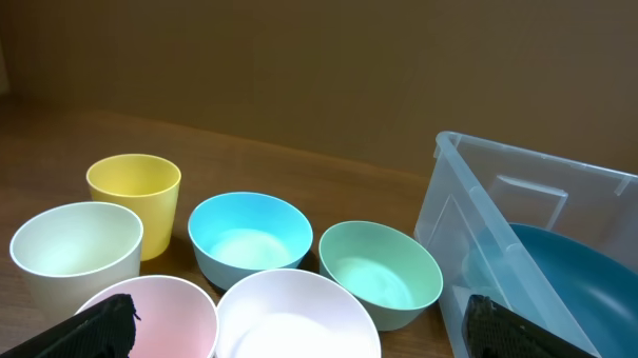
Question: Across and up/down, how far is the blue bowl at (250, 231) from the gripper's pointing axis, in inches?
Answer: 2.3 inches to the left / 5.5 inches down

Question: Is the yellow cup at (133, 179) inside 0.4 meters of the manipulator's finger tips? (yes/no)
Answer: Yes

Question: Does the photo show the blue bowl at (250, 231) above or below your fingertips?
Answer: Above

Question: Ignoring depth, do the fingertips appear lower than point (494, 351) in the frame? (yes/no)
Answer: No

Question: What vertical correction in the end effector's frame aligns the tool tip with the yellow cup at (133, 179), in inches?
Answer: 2.6 inches down

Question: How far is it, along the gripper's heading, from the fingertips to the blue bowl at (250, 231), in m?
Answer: 0.257 meters

